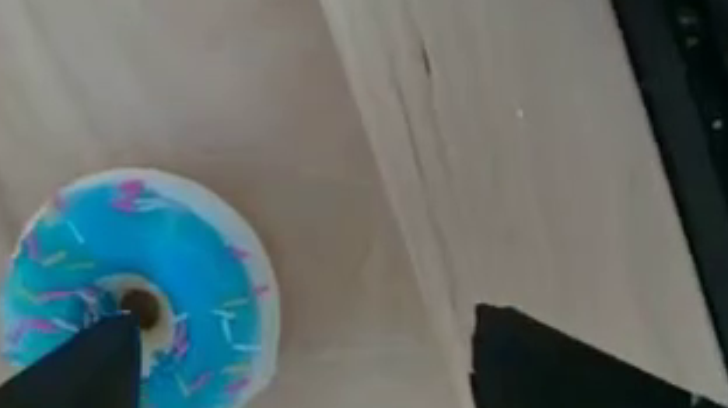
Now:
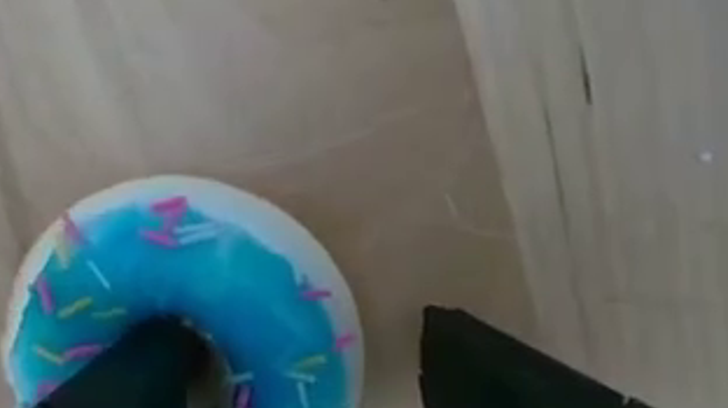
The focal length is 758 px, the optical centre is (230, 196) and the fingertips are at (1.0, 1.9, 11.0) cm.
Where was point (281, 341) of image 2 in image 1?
[212, 292]
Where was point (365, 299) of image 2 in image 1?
[275, 252]
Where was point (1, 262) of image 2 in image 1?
out of view
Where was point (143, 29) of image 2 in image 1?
[90, 54]
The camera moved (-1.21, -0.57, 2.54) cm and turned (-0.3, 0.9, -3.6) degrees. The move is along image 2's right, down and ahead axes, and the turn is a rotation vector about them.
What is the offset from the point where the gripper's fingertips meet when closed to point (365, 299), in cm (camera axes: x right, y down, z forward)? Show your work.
In image 1: (275, 252)
Lens distortion: small
Corrected for the turn = (275, 252) rotated by (0.3, -0.9, 3.6) degrees = (260, 250)
Parallax in x = 260 - 365 = -105 px
Pixels from centre = 260 - 230 = 30 px
Depth = (focal length * move right - pixels from centre * move ahead) / parallax = (758 * (-1.21) - 30 * 2.54) / (-105) = (-917.18 - 76.2) / (-105) = -993.38 / (-105) = 9.5 cm
Right of the camera = (x - centre x) * depth / focal length = (365 - 230) * 9.5 / 758 = 1.7 cm
Down from the camera = (y - centre y) * depth / focal length = (299 - 196) * 9.5 / 758 = 1.3 cm
From the fingertips = (right, down, depth) - fingertips = (1.7, 1.3, 9.5) - (1.0, 1.9, 11.0) = (0.7, -0.6, -1.5) cm
Between the fingers? maybe
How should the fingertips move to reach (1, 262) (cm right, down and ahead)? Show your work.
In image 1: out of view, so can't triangulate
Estimated depth ~ 10.1 cm
Right of the camera = (x - centre x) * depth / focal length = (1 - 230) * 10.1 / 758 = -3.1 cm
Down from the camera = (y - centre y) * depth / focal length = (262 - 196) * 10.1 / 758 = 0.9 cm
From the fingertips = (right, down, depth) - fingertips = (-3.1, 0.9, 10.1) - (1.0, 1.9, 11.0) = (-4.1, -1.0, -0.9) cm
Between the fingers? maybe
